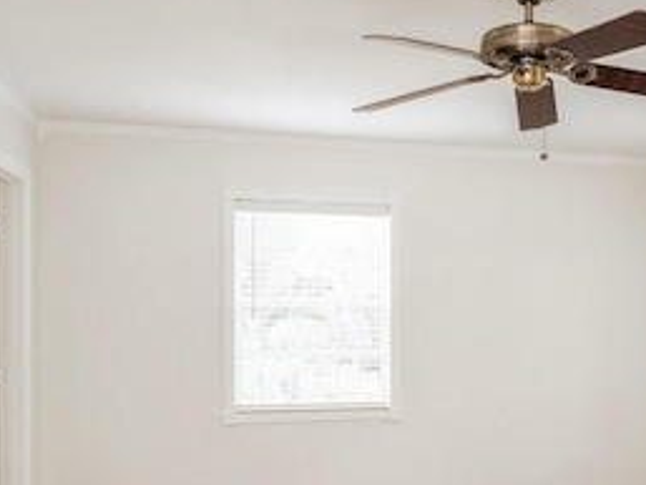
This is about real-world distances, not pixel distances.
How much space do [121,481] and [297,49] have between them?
115 inches

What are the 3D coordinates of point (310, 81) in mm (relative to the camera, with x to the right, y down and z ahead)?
(-34, -741, 4319)

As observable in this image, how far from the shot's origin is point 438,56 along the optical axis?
384 centimetres

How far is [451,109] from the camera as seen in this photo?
4727 mm

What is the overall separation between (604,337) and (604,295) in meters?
0.29

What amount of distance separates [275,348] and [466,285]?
4.19 ft

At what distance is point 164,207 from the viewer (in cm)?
557

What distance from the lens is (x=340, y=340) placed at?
5.60 metres

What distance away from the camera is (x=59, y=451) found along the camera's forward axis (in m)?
5.43

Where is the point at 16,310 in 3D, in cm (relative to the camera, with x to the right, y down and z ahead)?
(-160, 39, 518)

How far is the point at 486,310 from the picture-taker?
18.7 feet

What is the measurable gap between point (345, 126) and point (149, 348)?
1743 mm

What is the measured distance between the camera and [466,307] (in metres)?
5.67

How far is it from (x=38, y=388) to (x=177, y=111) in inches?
70.0

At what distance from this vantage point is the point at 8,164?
4.90 m

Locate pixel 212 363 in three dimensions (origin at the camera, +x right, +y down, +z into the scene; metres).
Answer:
(-0.64, 0.74, 5.50)

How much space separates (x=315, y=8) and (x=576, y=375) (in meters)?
3.39

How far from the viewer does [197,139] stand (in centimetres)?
562
